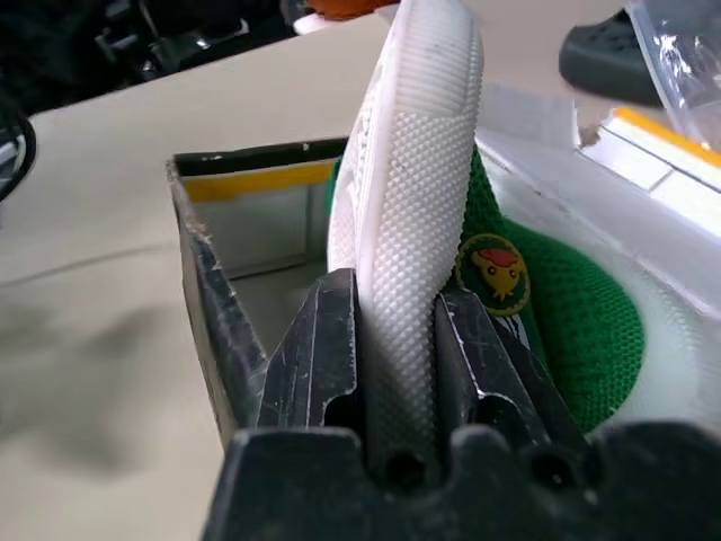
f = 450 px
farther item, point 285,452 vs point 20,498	point 20,498
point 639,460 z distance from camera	0.057 metres
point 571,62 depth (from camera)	0.321 metres
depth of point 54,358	0.235 metres
